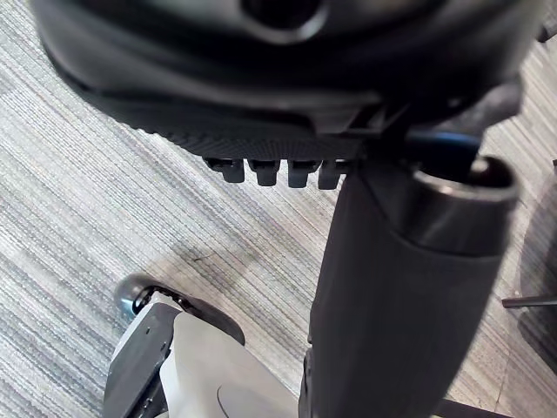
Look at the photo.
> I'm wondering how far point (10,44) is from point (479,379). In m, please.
They're about 1.033 m apart.
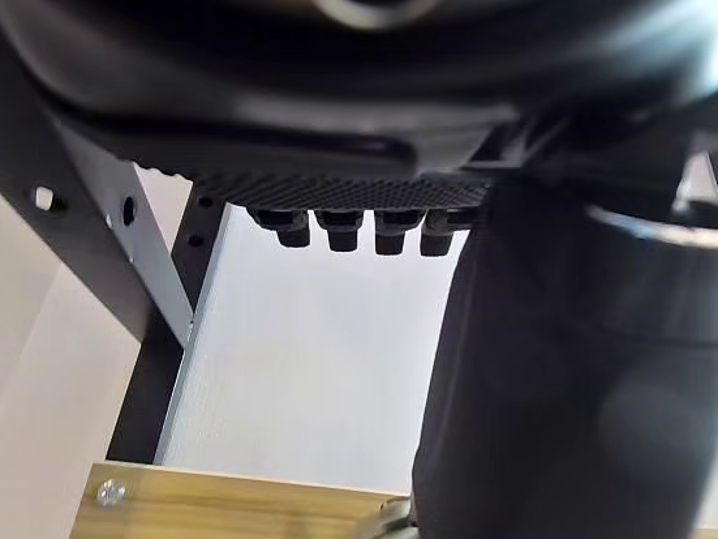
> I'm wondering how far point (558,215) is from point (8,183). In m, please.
They're about 0.122 m apart.
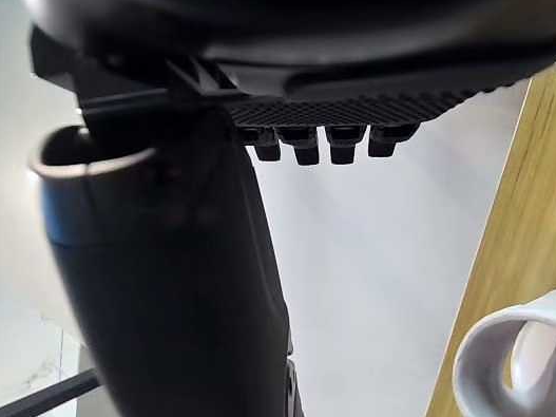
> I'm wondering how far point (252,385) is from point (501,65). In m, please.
They're about 0.073 m apart.
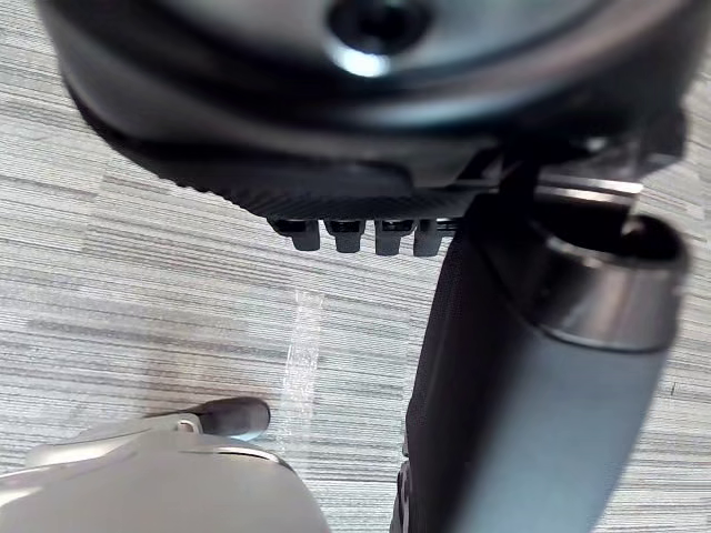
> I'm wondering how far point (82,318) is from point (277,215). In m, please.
They're about 0.542 m apart.
